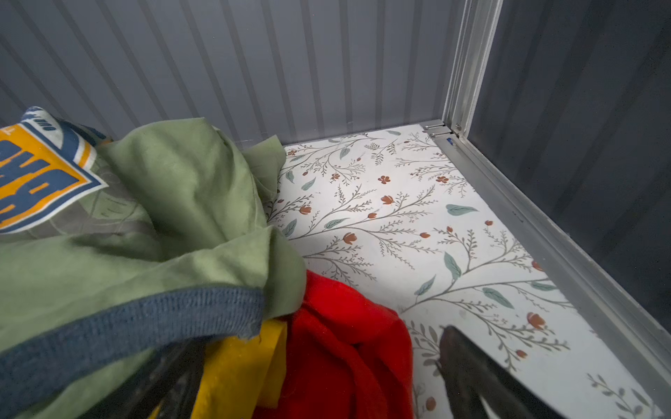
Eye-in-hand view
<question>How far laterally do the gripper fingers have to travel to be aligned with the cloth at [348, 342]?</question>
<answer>0.017 m right</answer>
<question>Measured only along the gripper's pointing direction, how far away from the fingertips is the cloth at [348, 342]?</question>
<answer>0.034 m</answer>
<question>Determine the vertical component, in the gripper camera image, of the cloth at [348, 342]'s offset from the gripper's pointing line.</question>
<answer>0.053 m down</answer>
